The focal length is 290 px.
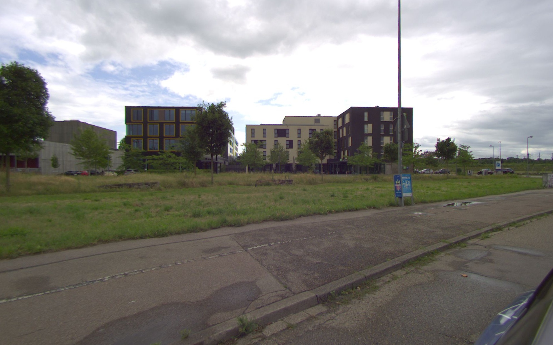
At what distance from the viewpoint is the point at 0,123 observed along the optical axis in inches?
583

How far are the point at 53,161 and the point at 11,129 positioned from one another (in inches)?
2532

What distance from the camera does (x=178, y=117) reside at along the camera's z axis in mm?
68561

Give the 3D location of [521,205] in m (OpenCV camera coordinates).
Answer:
(9.78, 1.25, 11.82)

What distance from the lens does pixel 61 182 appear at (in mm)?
20755

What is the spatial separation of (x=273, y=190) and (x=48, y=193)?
13055mm

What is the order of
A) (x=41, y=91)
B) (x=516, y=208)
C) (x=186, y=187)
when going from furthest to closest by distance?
(x=186, y=187), (x=41, y=91), (x=516, y=208)

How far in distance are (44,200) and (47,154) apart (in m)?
72.0

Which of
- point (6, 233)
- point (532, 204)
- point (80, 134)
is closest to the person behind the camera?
point (6, 233)

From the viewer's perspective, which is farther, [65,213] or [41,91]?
[41,91]

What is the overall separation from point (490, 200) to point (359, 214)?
8044mm

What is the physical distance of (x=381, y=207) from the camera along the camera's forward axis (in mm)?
10715

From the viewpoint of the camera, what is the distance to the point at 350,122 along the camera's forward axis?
73.1 meters

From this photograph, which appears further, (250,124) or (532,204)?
(250,124)

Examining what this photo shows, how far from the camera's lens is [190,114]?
21740 millimetres

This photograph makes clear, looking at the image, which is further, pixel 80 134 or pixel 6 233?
pixel 80 134

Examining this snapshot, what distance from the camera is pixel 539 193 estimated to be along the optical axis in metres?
17.0

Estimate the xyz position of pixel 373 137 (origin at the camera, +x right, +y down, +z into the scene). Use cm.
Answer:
(2371, -824, 7192)

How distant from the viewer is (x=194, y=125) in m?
22.2

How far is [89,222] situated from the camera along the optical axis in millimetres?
7341

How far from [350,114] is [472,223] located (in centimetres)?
6899

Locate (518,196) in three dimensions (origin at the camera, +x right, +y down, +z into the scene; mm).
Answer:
(12599, 1196, 15404)

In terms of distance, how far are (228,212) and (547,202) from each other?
531 inches
